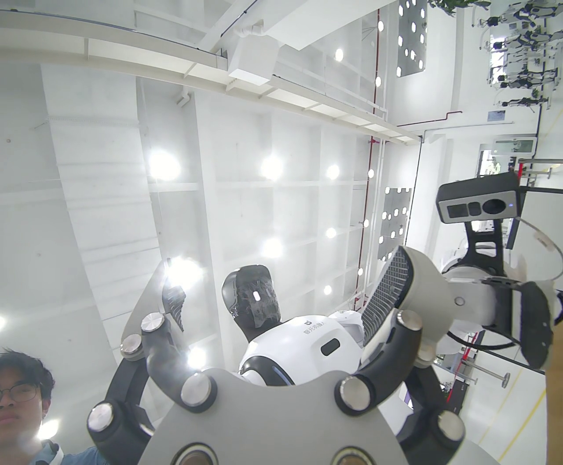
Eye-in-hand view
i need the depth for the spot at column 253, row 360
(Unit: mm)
about 513 mm
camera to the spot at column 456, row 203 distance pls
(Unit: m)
about 0.210 m
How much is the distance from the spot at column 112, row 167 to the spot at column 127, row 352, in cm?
about 318.1 cm
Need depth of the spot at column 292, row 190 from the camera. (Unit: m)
about 4.490 m
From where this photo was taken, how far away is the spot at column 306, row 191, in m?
about 4.711 m
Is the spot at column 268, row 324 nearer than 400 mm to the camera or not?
no
